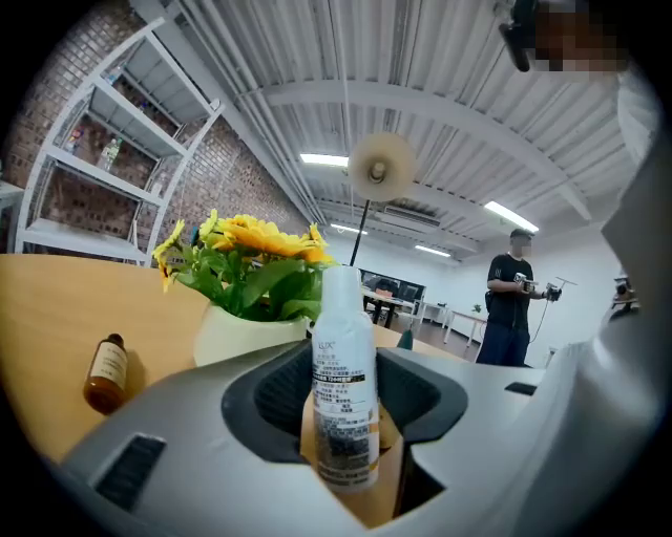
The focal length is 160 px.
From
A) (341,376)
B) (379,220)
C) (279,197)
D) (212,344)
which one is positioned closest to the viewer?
(341,376)

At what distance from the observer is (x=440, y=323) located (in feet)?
17.33

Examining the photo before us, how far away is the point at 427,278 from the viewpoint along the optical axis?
17.832 ft

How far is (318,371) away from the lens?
0.273 feet

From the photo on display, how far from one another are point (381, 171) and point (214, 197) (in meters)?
2.42

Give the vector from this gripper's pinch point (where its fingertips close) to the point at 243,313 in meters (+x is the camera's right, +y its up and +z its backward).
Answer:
(-0.098, 0.007, -0.022)

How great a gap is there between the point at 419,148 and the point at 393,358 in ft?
9.34

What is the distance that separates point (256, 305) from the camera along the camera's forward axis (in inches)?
5.46

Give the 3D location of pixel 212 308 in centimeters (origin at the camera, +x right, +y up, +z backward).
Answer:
(-11.7, -4.2, -12.1)

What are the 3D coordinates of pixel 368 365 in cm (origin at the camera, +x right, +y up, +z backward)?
(1.7, -6.0, -8.4)

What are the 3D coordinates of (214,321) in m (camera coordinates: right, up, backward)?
(-0.111, -0.052, -0.115)

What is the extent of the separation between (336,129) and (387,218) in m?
2.54

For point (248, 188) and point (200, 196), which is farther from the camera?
point (248, 188)

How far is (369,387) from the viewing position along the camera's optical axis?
3.12 inches

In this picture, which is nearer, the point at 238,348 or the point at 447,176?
the point at 238,348

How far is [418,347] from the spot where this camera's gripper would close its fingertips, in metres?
0.39

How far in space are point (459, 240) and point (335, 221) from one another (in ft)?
13.23

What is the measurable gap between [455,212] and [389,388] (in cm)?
359.7

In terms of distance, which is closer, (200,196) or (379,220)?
(200,196)

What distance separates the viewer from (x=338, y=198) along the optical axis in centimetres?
436.6

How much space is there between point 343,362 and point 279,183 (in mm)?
3692

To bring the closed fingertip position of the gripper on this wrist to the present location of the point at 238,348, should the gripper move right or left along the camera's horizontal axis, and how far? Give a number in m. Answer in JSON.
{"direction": "left", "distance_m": 0.093}

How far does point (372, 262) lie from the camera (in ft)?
18.73

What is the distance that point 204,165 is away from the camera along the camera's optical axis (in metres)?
1.42

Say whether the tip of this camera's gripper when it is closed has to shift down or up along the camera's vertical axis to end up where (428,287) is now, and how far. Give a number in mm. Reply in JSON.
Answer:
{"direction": "down", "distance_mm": 849}

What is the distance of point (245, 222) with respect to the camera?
0.13 meters

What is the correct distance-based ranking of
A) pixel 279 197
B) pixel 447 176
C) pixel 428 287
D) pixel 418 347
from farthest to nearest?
pixel 428 287
pixel 279 197
pixel 447 176
pixel 418 347
